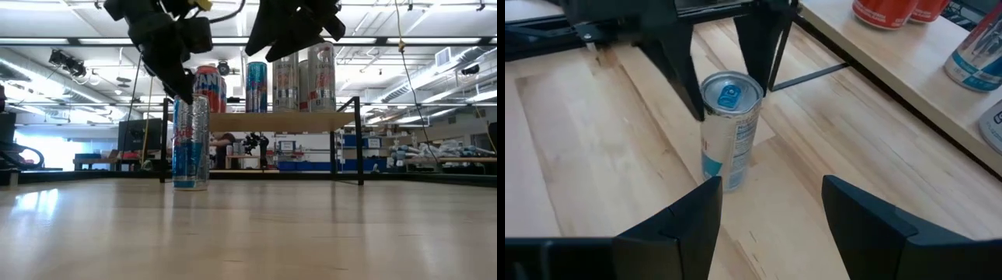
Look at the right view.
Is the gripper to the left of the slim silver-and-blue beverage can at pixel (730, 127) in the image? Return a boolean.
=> False
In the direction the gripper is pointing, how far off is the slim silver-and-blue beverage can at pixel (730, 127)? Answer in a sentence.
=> Projected onto the approach axis, the distance from the fingertips to the slim silver-and-blue beverage can at pixel (730, 127) comes to 10.0 cm.
